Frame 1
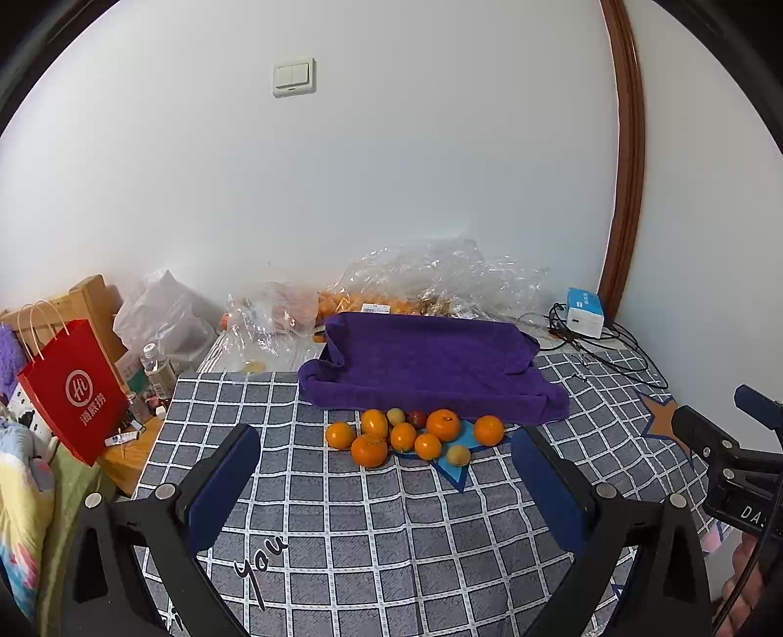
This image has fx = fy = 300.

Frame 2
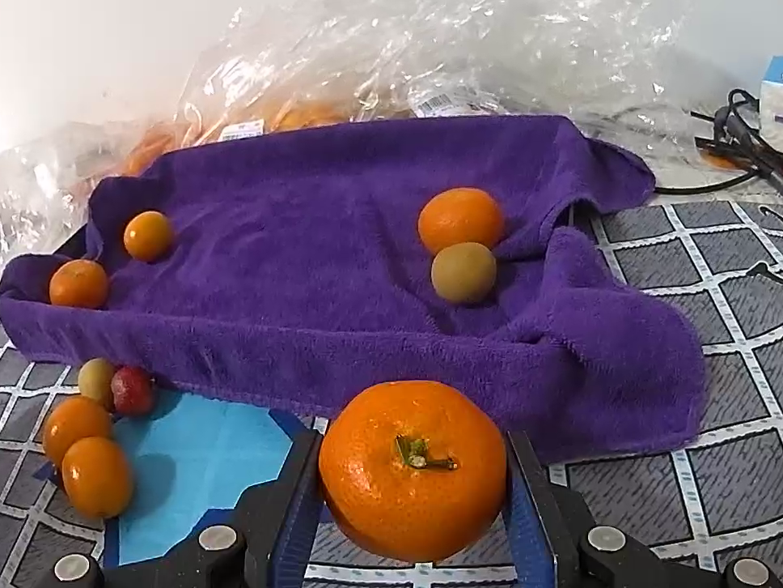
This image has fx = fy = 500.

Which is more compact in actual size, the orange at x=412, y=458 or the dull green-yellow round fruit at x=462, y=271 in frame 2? dull green-yellow round fruit
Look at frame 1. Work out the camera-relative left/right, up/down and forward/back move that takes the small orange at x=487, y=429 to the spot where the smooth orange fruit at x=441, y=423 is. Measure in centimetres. 5.9 left, 1.1 up, 0.3 forward
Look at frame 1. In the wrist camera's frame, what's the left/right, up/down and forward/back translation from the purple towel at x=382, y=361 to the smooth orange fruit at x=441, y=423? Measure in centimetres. 7.4 right, 6.4 down, 14.0 back
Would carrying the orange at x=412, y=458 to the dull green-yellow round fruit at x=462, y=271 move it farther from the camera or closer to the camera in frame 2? farther
